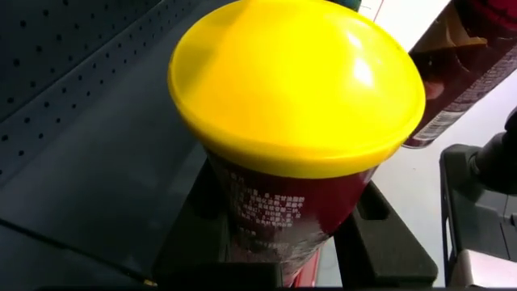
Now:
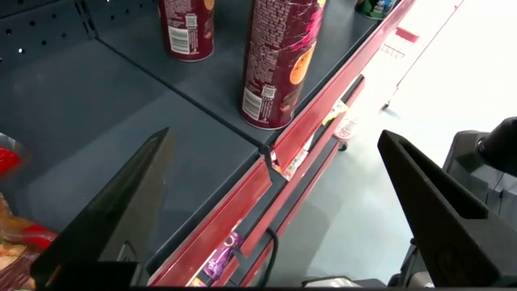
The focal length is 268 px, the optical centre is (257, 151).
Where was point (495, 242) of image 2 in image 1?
on the gripper
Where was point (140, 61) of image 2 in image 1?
[61, 234]
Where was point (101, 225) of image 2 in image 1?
on the gripper
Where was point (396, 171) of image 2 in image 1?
on the gripper
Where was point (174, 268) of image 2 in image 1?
out of view
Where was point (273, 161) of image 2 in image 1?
out of view
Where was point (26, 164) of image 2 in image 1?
out of view
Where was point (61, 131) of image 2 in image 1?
out of view
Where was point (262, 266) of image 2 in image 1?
out of view
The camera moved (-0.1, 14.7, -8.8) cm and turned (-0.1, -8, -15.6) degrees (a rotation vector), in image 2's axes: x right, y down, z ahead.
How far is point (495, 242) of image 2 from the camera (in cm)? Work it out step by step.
Same point in image 1: it moves with the camera, so can't triangulate
Depth by eye ≈ 7.9 cm
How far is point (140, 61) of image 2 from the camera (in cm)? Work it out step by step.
Same point in image 1: (61, 234)
Lens distortion: small
Corrected for the turn = (61, 234) rotated by (0.1, 8, 15.6) degrees = (100, 180)
Disparity in y = 180 - 61 = 119 px
Pixels from centre = 180 - 151 = 29 px
Depth = (focal length · move down - pixels from centre · move ahead) / disparity = (268 · 14.7 - 29 · (-8.8)) / 119 = (3939.6 - (-255.2)) / 119 = 4194.8 / 119 = 35.3 cm
